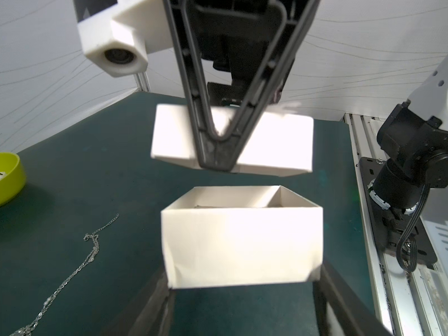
Operator: What's the straight-line gap from fingertip to the box at [241, 235], in m? No need to be exact.
Robot: 0.03
